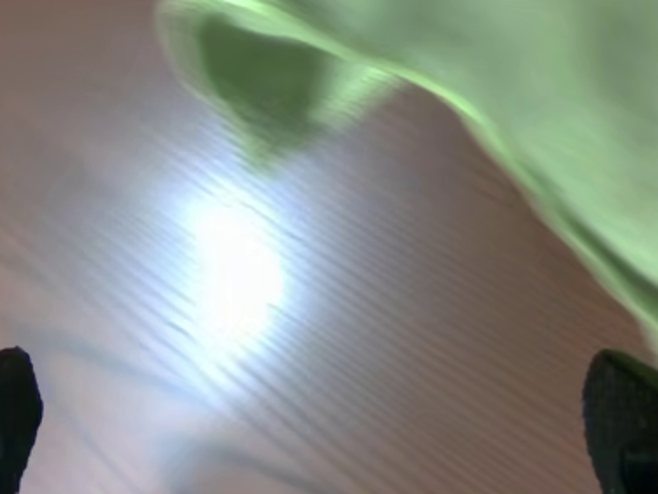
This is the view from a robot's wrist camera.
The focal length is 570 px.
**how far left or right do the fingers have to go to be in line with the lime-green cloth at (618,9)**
0.103 m right

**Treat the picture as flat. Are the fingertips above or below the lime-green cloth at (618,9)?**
below

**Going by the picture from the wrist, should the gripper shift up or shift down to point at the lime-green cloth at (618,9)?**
up

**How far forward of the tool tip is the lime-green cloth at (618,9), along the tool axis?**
0.120 m

